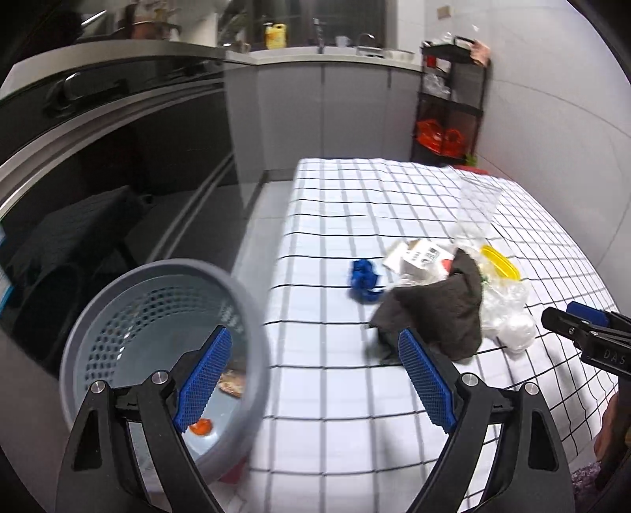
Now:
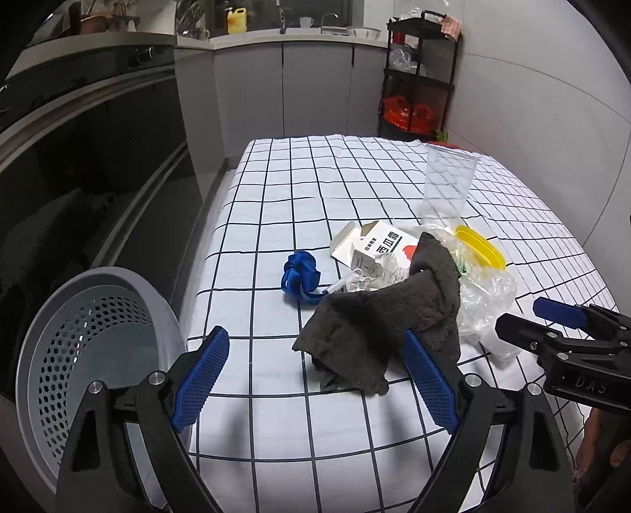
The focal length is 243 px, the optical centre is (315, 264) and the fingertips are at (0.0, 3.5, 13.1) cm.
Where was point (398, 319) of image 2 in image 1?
[440, 307]
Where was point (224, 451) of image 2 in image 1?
[299, 412]
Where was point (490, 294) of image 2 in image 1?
[506, 298]
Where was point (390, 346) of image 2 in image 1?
[432, 331]
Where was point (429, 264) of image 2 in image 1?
[461, 270]
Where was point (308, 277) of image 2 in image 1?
[371, 278]
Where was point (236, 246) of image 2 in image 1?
[304, 251]
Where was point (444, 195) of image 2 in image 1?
[472, 218]
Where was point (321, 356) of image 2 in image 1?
[384, 334]
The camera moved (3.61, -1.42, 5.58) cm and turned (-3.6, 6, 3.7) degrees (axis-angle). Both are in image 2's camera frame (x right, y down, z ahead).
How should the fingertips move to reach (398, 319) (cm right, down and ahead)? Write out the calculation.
In image 1: (440, 307)
Lens distortion: large, but it mostly cancels out here
Corrected for the turn = (440, 307) rotated by (3.6, -6, -3.7) degrees = (410, 283)
Disparity in y = 283 - 319 = -36 px
Pixels from centre = 283 - 264 = 19 px
Depth = (focal length · move down - pixels from centre · move ahead) / disparity = (243 · (-1.42) - 19 · 5.58) / (-36) = (-345.06 - 106.02) / (-36) = -451.08 / (-36) = 12.5 cm
Right of the camera ≈ 4.5 cm
Down from the camera ≈ 3.0 cm
Offset = (right, down, depth) - fingertips = (4.5, 3.0, 12.5) - (0.0, 3.5, 13.1) = (4.5, -0.5, -0.6) cm
Between the fingers? maybe
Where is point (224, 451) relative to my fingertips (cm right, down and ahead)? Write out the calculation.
In image 1: (299, 412)
Lens distortion: too large to triangulate
Depth ≈ 11.6 cm
Right of the camera ≈ -6.0 cm
Down from the camera ≈ 12.3 cm
Offset = (right, down, depth) - fingertips = (-6.0, 12.3, 11.6) - (0.0, 3.5, 13.1) = (-6.0, 8.8, -1.5) cm
Between the fingers? no
